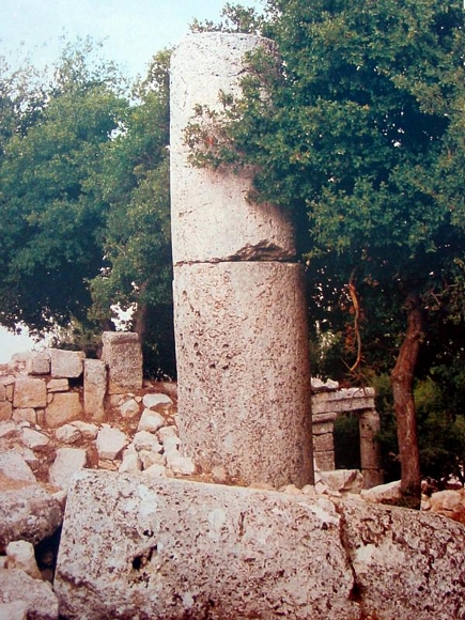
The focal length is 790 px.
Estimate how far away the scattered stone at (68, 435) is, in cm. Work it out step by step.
Opposite edges: (55, 434), (81, 434)
Physical span ≈ 37.0 cm
Apparent span = 81 − 55 = 26 px
Distance = focal length × physical span ÷ apparent span = 790 × 37.0 ÷ 26 = 1124.2 cm
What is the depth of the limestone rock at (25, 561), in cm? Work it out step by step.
Opposite edges: (28, 541), (28, 574)
Physical span ≈ 22.3 cm
Apparent span = 574 − 541 = 33 px
Distance = focal length × physical span ÷ apparent span = 790 × 22.3 ÷ 33 = 533.8 cm
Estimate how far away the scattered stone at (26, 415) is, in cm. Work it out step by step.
Opposite edges: (12, 414), (36, 417)
Physical span ≈ 35.5 cm
Apparent span = √((36 − 12)² + (417 − 414)²) = 24 px
Distance = focal length × physical span ÷ apparent span = 790 × 35.5 ÷ 24 = 1168.5 cm
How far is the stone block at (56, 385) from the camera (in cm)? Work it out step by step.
Opposite edges: (46, 385), (69, 385)
Physical span ≈ 33.9 cm
Apparent span = 69 − 46 = 23 px
Distance = focal length × physical span ÷ apparent span = 790 × 33.9 ÷ 23 = 1164.4 cm
